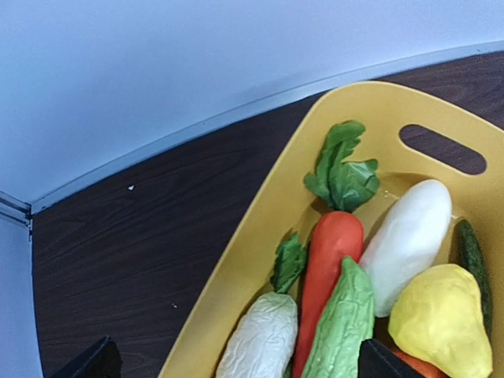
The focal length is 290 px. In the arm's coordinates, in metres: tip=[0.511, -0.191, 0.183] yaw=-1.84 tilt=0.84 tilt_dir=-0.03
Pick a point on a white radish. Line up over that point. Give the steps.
White radish: pixel (405, 247)
Going straight down, the gripper lands at: (279, 339)
Error right in the image ~ 0.098 m
Error up in the image ~ 0.060 m
Image right, in the arm's axes = (cos(yaw), sin(yaw)) = (cos(-1.84), sin(-1.84)) = (-0.266, -0.964)
Image up, in the arm's axes = (-sin(yaw), cos(yaw)) = (0.964, -0.266)
Move = error right * image right + error up * image up = 0.098 * (-0.266, -0.964) + 0.060 * (0.964, -0.266) = (0.032, -0.110) m
Target = tip + move = (0.511, -0.191) + (0.032, -0.110) = (0.543, -0.301) m
Distance to move = sqrt(0.032**2 + (-0.110)**2) = 0.115 m
Already lined up (within 0.02 m)? 0.115 >= 0.02, so no
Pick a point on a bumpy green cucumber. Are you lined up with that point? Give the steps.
Bumpy green cucumber: pixel (345, 325)
Going straight down, the gripper lands at: (279, 339)
Error right in the image ~ 0.048 m
Error up in the image ~ 0.009 m
Image right, in the arm's axes = (cos(yaw), sin(yaw)) = (cos(-1.84), sin(-1.84)) = (-0.266, -0.964)
Image up, in the arm's axes = (-sin(yaw), cos(yaw)) = (0.964, -0.266)
Move = error right * image right + error up * image up = 0.048 * (-0.266, -0.964) + 0.009 * (0.964, -0.266) = (-0.004, -0.049) m
Target = tip + move = (0.511, -0.191) + (-0.004, -0.049) = (0.507, -0.240) m
Distance to move = sqrt((-0.004)**2 + (-0.049)**2) = 0.049 m
Lined up (within 0.02 m)? 0.049 >= 0.02, so no
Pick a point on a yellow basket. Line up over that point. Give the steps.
Yellow basket: pixel (283, 207)
Going straight down, the gripper lands at: (279, 339)
Error right in the image ~ 0.009 m
Error up in the image ~ 0.095 m
Image right, in the arm's axes = (cos(yaw), sin(yaw)) = (cos(-1.84), sin(-1.84)) = (-0.266, -0.964)
Image up, in the arm's axes = (-sin(yaw), cos(yaw)) = (0.964, -0.266)
Move = error right * image right + error up * image up = 0.009 * (-0.266, -0.964) + 0.095 * (0.964, -0.266) = (0.089, -0.034) m
Target = tip + move = (0.511, -0.191) + (0.089, -0.034) = (0.600, -0.225) m
Distance to move = sqrt(0.089**2 + (-0.034)**2) = 0.095 m
Already lined up (within 0.02 m)? 0.095 >= 0.02, so no
